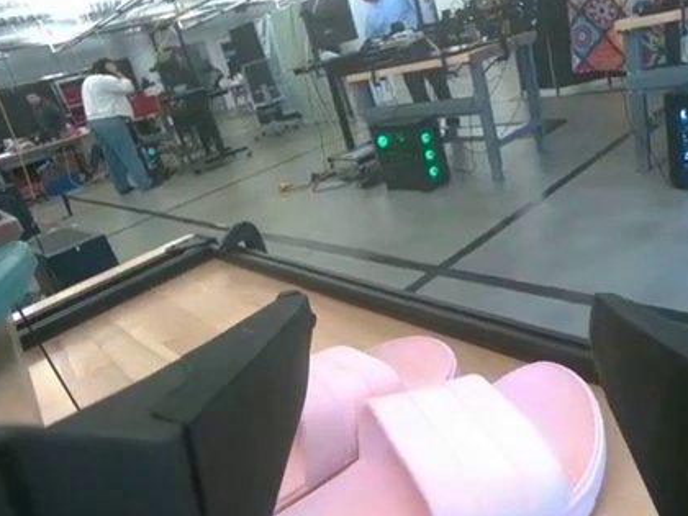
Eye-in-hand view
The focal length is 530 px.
Q1. how far do my fingers have to go to hit the pink slide at column 482, row 452, each way
(A) right 2.5 centimeters, then down 12.7 centimeters, then forward 10.0 centimeters
(B) left 2.5 centimeters, then up 12.7 centimeters, then forward 10.0 centimeters
(C) right 2.5 centimeters, then up 12.7 centimeters, then forward 10.0 centimeters
(D) left 2.5 centimeters, then down 12.7 centimeters, then forward 10.0 centimeters
A1. (A) right 2.5 centimeters, then down 12.7 centimeters, then forward 10.0 centimeters

